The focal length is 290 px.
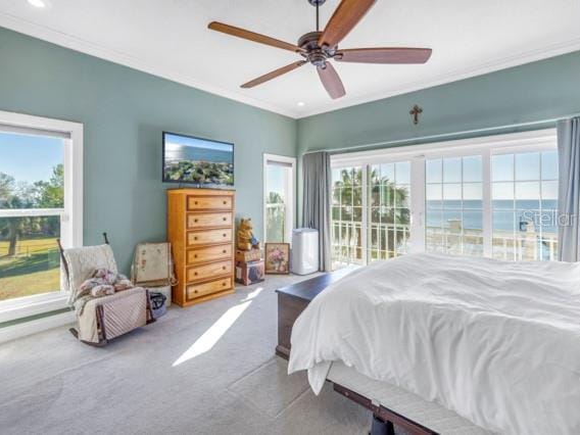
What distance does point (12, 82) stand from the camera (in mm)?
2670

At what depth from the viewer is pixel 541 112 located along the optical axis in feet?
10.4

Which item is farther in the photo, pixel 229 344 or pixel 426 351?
pixel 229 344

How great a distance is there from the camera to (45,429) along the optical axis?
1.64 m

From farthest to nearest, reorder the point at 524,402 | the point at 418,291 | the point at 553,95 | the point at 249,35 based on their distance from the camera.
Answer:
the point at 553,95
the point at 249,35
the point at 418,291
the point at 524,402

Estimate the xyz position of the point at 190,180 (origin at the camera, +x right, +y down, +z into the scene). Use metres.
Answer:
(-1.33, -0.50, 3.92)

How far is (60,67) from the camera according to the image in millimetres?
2918

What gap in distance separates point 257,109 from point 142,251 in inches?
113

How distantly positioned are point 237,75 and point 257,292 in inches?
115

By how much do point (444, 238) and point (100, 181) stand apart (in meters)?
4.31

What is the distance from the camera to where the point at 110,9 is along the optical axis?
2505 millimetres

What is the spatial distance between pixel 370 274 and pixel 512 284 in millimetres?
840

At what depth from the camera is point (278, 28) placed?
2722 millimetres

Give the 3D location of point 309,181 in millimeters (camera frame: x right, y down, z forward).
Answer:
(361, -658, 5306)

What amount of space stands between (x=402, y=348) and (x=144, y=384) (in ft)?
5.77

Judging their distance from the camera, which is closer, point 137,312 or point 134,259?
point 137,312

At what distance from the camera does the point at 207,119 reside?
4194 millimetres

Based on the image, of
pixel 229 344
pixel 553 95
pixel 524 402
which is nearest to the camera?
pixel 524 402

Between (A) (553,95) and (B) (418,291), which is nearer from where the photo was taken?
(B) (418,291)

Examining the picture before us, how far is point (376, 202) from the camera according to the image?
15.5 ft

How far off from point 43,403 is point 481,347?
250 cm

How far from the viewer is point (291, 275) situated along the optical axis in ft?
16.4

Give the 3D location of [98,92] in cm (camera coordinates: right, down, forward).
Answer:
(-206, -135, 317)
